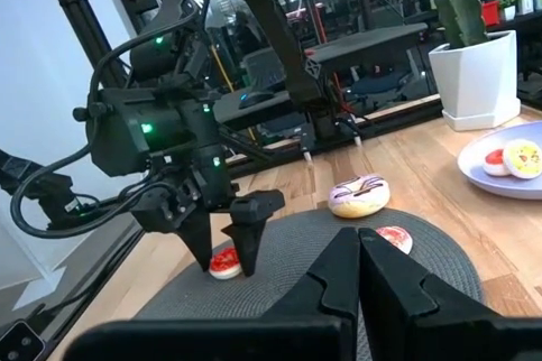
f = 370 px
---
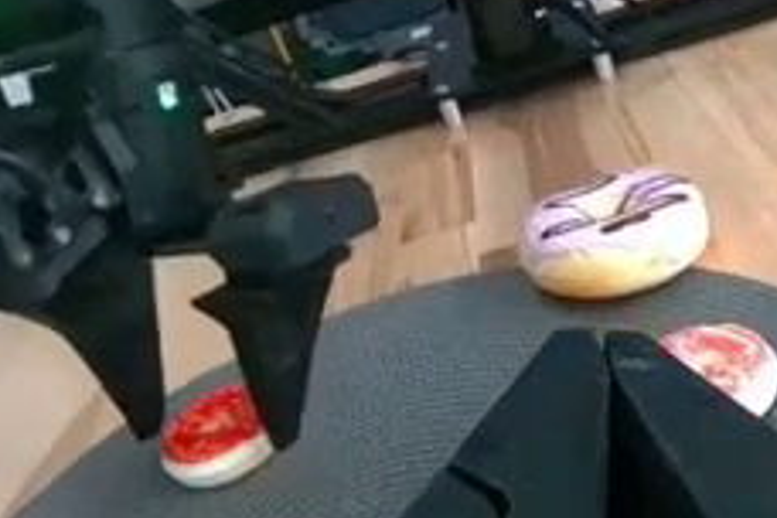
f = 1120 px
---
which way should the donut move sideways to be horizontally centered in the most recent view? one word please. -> left
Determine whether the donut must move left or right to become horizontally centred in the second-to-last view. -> left
